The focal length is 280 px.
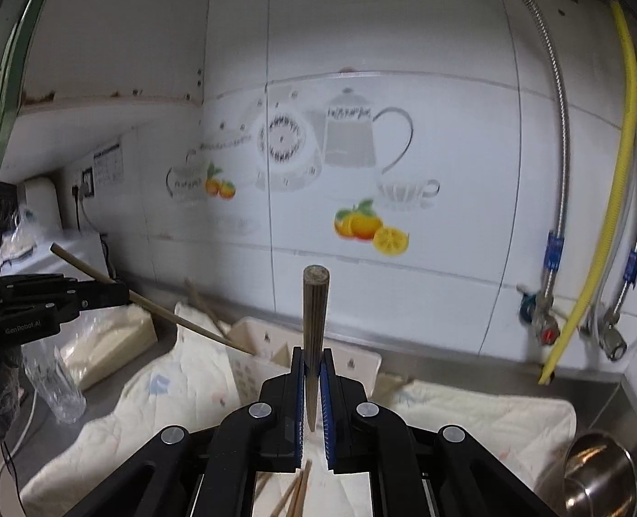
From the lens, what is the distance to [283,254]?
422 millimetres

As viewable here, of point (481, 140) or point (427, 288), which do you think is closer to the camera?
point (481, 140)

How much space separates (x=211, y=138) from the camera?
0.40 m

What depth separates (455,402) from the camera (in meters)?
0.34

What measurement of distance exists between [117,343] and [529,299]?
714 mm

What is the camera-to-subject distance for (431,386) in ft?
1.16

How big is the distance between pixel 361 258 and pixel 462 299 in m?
0.15

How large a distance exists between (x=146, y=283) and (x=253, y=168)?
1.318 ft

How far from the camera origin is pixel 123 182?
1.729 feet

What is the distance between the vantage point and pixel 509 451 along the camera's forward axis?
27.1 cm

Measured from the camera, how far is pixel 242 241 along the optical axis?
444 mm

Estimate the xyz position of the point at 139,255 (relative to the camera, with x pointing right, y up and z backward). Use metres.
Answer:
(-0.430, 0.017, -0.581)

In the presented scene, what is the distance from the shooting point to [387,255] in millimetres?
361

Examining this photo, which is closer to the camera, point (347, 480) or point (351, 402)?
point (351, 402)

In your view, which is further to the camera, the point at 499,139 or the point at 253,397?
the point at 253,397

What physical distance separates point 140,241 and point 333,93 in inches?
20.77

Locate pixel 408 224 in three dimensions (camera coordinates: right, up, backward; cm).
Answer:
(11.2, 4.4, -33.7)

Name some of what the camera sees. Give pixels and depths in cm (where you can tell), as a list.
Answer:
- yellow hose (615, 195)
- steel cup (601, 478)
- pale cloth (469, 414): 32.6 cm
- white slotted utensil holder (254, 368): 31.3 cm
